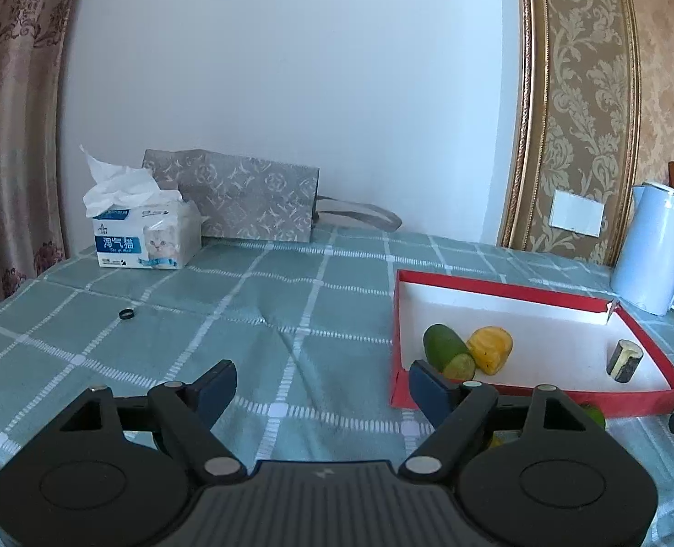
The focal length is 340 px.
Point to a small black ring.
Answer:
[127,314]

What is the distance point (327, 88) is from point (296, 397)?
2.333 ft

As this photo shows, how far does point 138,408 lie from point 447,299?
357 millimetres

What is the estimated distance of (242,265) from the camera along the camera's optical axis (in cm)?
43.8

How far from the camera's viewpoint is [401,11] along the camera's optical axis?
24.87 inches

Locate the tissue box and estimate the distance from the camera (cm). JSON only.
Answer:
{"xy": [146, 244], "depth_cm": 38.4}

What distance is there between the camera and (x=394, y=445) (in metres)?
0.199

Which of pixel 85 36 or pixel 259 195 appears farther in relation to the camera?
pixel 85 36

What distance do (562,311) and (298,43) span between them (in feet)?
2.507

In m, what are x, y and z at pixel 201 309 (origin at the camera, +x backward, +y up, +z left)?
(-0.326, -0.036, 0.137)

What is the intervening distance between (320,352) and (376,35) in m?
0.740

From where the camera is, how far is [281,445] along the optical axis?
18.9cm

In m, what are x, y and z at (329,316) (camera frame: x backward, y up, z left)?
(-0.341, -0.043, 0.007)

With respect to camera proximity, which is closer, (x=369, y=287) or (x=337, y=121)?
(x=369, y=287)

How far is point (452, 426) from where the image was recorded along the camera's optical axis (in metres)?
0.074

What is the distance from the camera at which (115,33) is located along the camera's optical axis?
642 millimetres

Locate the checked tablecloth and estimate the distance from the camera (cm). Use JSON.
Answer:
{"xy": [236, 308], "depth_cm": 33.3}

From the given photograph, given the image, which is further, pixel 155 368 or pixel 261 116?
pixel 261 116

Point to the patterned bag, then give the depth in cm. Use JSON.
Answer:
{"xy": [245, 199], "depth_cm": 50.7}

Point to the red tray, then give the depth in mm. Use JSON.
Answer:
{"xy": [510, 295], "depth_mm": 378}

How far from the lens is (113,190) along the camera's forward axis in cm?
36.4

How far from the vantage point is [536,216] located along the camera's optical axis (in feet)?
2.312
